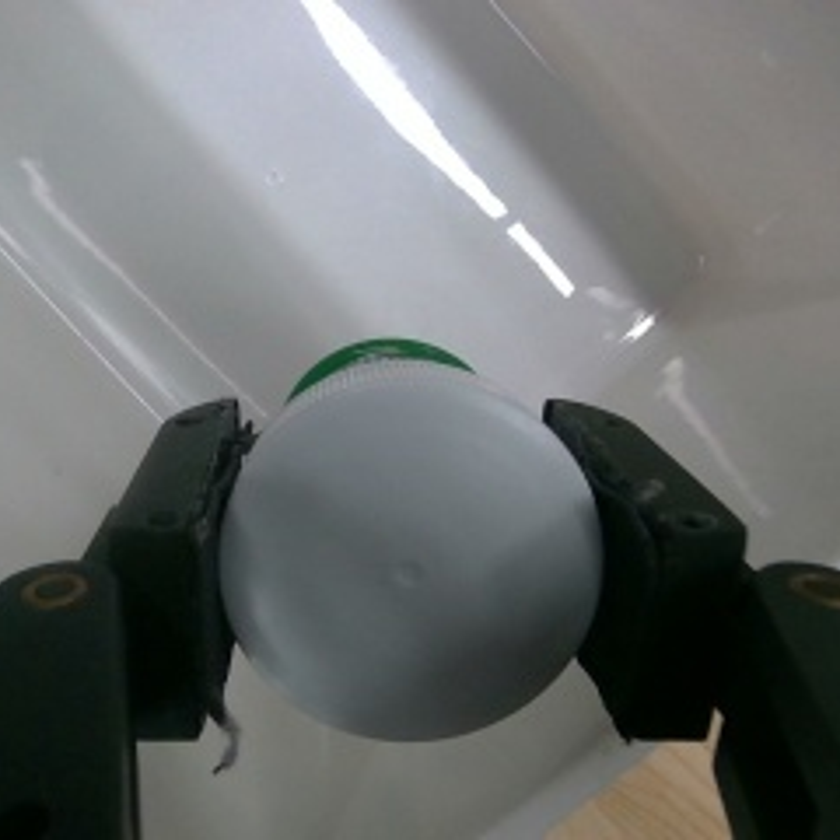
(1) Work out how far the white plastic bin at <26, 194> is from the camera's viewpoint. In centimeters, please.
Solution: 22 cm, roughly.
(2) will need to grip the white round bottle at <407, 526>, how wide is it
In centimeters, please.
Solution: Around 4 cm, I'd say.
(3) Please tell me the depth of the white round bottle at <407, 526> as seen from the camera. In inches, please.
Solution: Its depth is about 3 in.
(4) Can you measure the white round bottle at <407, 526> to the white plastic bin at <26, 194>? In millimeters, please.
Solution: My estimate is 189 mm.
